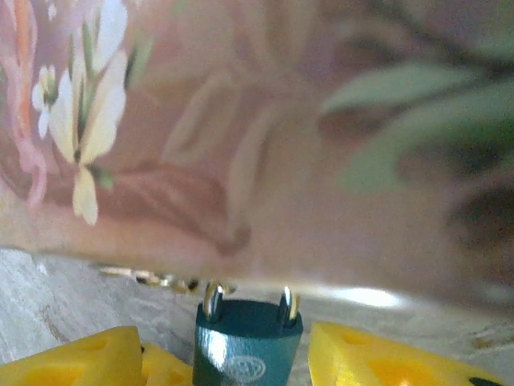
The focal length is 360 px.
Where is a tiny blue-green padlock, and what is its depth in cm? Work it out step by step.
Pixel: (247, 339)
Opposite edges: (195, 337), (297, 345)
Apparent size = √((297 - 195)² + (345 - 337)²) = 102 px
True size ≈ 2.3 cm
Distance from the camera = focal length · true size / apparent size = 360 · 2.3 / 102 = 8.1 cm
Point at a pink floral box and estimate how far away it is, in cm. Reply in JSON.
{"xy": [155, 103], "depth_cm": 4.7}
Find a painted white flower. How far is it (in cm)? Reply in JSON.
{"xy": [45, 92], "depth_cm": 6.7}
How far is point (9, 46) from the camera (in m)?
0.081
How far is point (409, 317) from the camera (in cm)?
10.0
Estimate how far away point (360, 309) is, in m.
0.111
